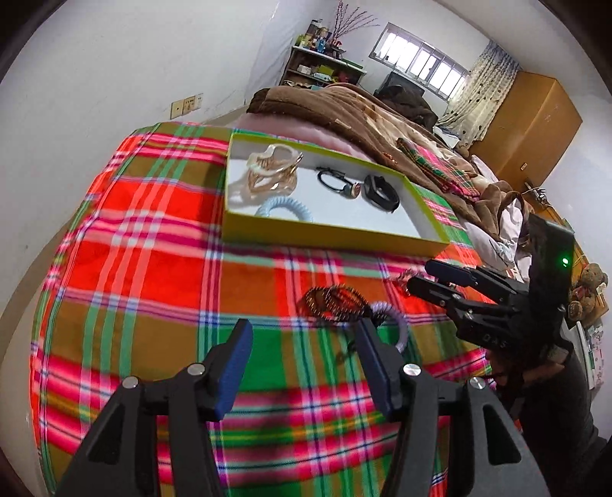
Q1. Out of the surface at [353, 273] and the surface at [469, 104], which one is the farther away?
A: the surface at [353, 273]
B: the surface at [469, 104]
A1. B: the surface at [469, 104]

Q2. Okay, how far behind the surface at [364, 455] does the surface at [418, 168] sit?
A: 317 millimeters
B: 195 millimeters
C: 514 millimeters
D: 833 millimeters
A2. C: 514 millimeters

Q3. From this vantage point, how far off is the surface at [280, 439]?
A: 57 millimeters
B: 114 millimeters
C: 14 millimeters
D: 29 millimeters
A3. B: 114 millimeters

